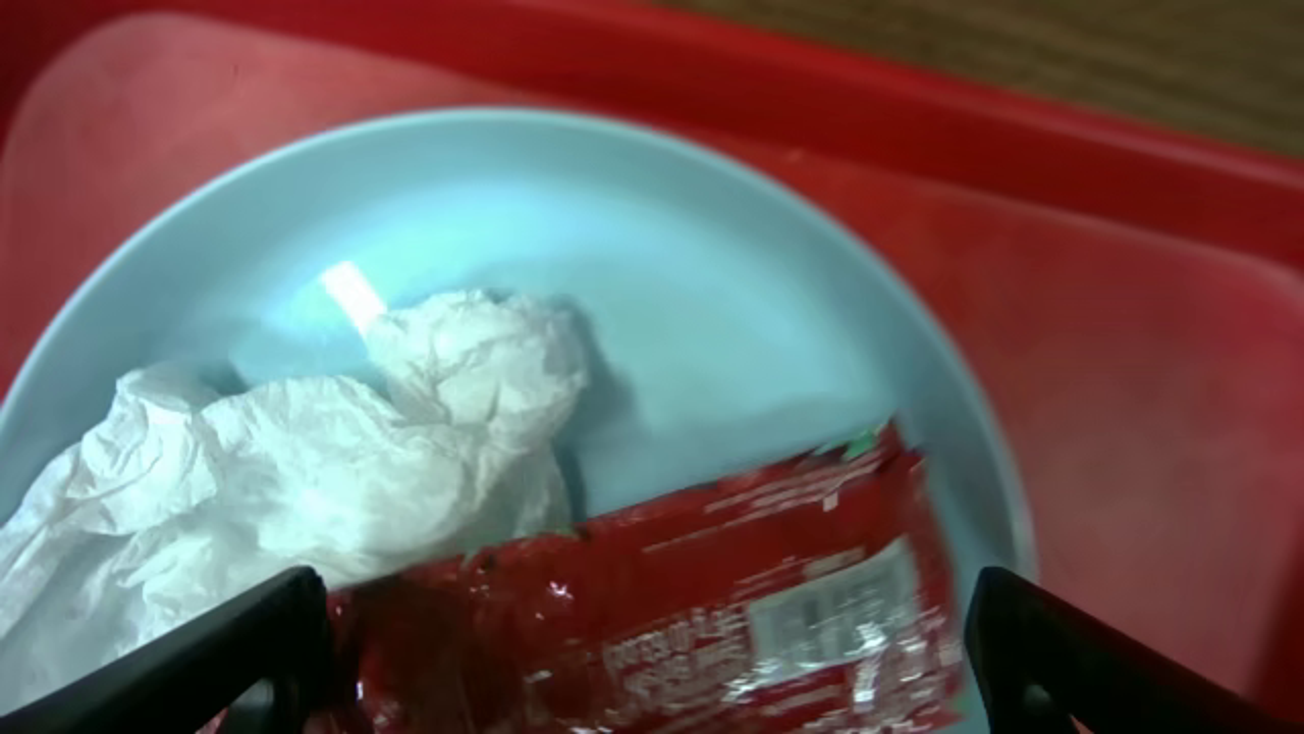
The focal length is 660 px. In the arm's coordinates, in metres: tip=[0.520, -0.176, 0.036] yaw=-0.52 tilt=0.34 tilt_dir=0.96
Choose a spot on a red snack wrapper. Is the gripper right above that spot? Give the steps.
Red snack wrapper: pixel (736, 608)
Going straight down, the gripper lands at: (646, 582)
Gap right in the picture ≈ 0.015 m
Gap up in the picture ≈ -0.005 m
Picture right, in the arm's axes = (cos(yaw), sin(yaw)) = (cos(-0.52), sin(-0.52)) = (0.868, -0.497)
Picture up, in the arm's axes = (-sin(yaw), cos(yaw)) = (0.497, 0.868)
Move = gap right * picture right + gap up * picture up = 0.015 * (0.868, -0.497) + (-0.005) * (0.497, 0.868) = (0.011, -0.012) m
New position = tip + move = (0.520, -0.176) + (0.011, -0.012) = (0.531, -0.188) m
Distance to move = sqrt(0.011^2 + (-0.012)^2) = 0.016 m
Lined up (within 0.02 m)? 0.016 < 0.02, so yes
